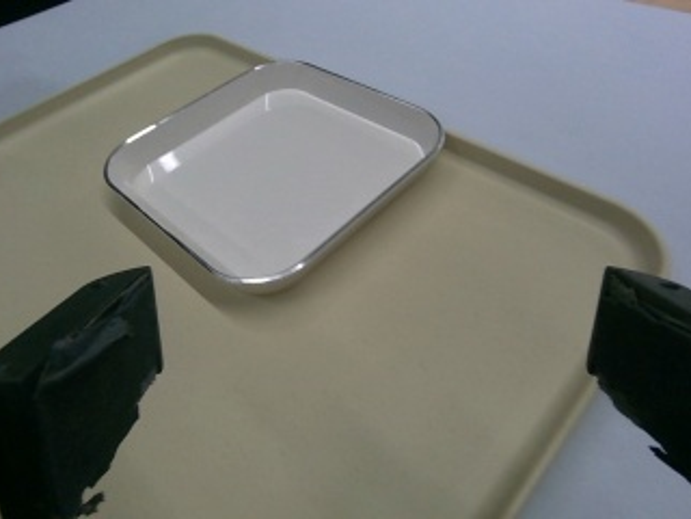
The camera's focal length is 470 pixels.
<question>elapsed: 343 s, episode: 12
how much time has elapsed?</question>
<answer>343 s have elapsed.</answer>
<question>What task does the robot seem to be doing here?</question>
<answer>It looks like it may be about to pick something up or place something on the surface below, but the exact task isn't clear.</answer>
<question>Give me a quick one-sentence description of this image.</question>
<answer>A shallow white dish with a silver rim sits on a beige tray on a pale surface, with two dark gripper fingers at the sides of the frame.</answer>
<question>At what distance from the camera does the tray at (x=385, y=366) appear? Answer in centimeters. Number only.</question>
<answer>18.8</answer>
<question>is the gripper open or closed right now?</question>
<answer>The gripper is open.</answer>
